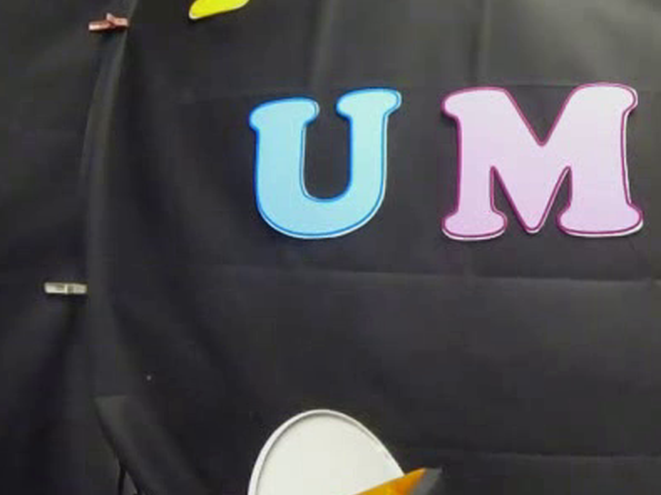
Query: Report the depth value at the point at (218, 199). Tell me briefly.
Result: The depth of the point at (218, 199) is 118.6 cm.
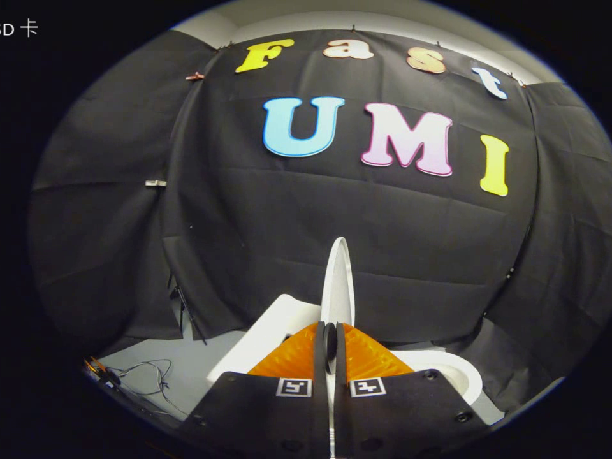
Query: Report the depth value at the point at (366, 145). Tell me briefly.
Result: The depth of the point at (366, 145) is 70.2 cm.
